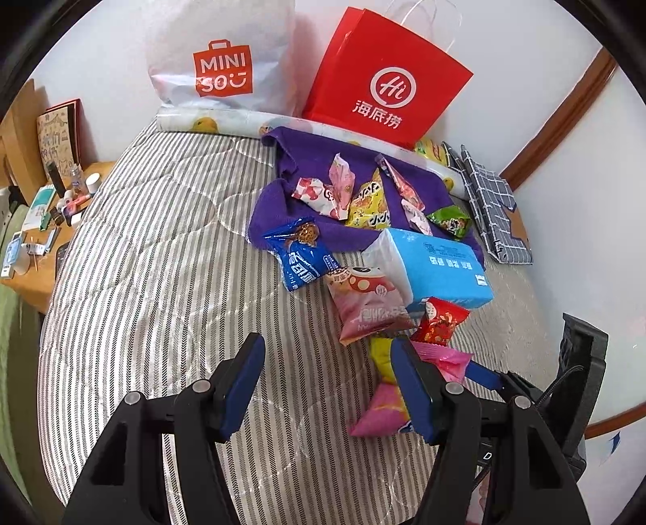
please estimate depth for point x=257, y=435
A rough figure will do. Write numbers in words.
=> fifteen centimetres
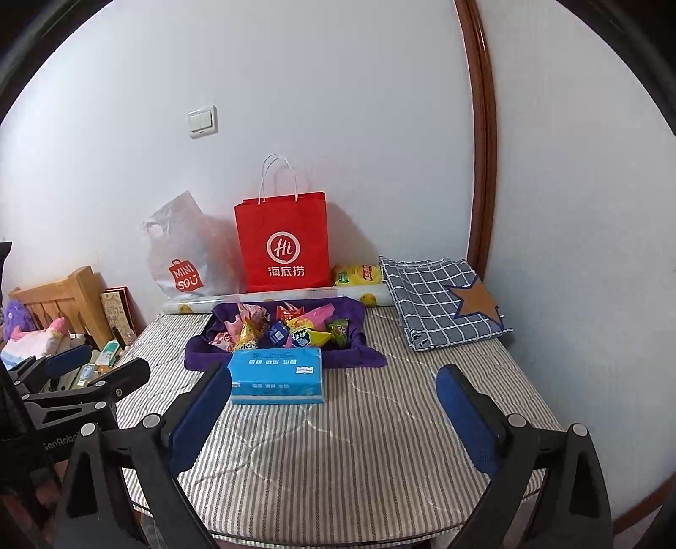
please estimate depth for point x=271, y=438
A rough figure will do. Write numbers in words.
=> thirty-three centimetres
